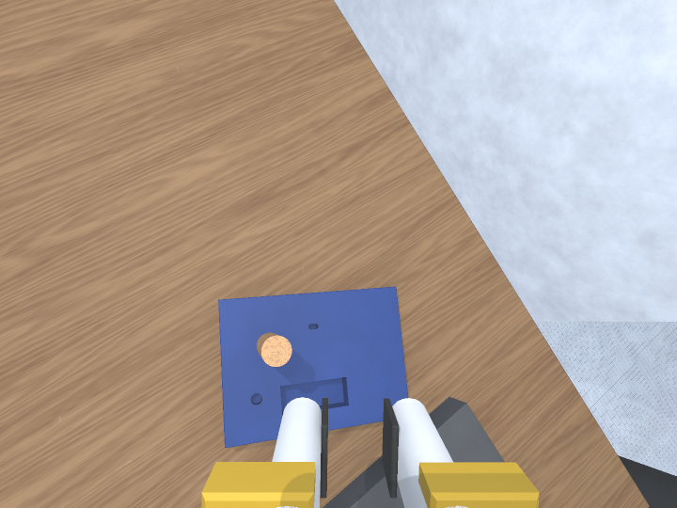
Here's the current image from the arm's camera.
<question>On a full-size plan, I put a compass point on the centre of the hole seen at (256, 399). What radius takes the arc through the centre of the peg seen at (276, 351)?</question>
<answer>about 3.7 cm</answer>
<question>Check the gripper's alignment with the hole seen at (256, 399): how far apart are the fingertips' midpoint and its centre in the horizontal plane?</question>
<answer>about 3.0 cm</answer>
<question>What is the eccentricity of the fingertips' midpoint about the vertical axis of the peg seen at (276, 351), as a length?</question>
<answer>about 2.3 cm</answer>
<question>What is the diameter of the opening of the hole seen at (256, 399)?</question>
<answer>about 0.8 cm</answer>
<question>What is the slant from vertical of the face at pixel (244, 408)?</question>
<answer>about 90 degrees</answer>
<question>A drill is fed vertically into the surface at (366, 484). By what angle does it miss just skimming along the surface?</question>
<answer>about 0 degrees</answer>
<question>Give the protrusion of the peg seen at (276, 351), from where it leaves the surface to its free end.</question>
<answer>about 5.3 cm</answer>
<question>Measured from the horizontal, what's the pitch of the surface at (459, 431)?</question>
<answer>about 0 degrees</answer>
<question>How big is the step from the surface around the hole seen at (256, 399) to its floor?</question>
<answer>about 0.6 cm</answer>
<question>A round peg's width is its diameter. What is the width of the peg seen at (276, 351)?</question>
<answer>about 1.8 cm</answer>
